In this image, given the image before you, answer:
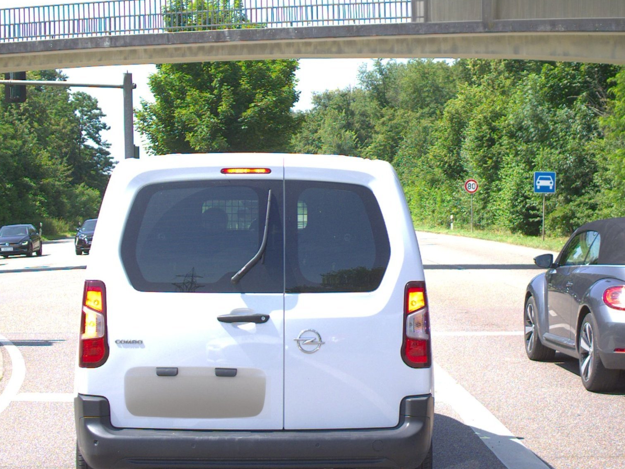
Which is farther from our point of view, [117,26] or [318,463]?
[117,26]

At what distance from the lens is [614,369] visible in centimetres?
1163

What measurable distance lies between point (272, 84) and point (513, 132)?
24827 millimetres

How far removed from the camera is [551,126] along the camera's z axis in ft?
192

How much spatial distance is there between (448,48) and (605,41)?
400 centimetres

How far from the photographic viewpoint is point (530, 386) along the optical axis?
12.5 m

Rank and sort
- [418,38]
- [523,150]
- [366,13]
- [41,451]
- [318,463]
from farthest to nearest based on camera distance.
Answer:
[523,150] > [366,13] > [418,38] > [41,451] > [318,463]

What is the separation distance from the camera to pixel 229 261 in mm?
6642

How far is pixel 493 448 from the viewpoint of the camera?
9.13 meters

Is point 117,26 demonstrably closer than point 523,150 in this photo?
Yes

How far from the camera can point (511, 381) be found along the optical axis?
12.9 m

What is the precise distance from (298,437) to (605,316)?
18.8ft

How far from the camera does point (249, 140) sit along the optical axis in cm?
4867

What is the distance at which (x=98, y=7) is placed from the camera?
1520 inches

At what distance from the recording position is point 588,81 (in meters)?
58.3

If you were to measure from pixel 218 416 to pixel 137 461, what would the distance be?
43 centimetres

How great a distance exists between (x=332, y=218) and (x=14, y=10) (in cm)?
3420

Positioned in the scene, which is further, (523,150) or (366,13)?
(523,150)

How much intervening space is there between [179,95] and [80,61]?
365 inches

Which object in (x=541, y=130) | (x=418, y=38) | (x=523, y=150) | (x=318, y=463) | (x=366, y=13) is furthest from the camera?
(x=523, y=150)

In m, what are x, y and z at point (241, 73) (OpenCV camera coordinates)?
(-2.42, -5.42, 47.85)

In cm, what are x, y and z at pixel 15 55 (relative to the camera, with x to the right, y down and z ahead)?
(-846, -506, 4019)

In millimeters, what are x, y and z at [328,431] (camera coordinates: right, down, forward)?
(75, 919, 6643)
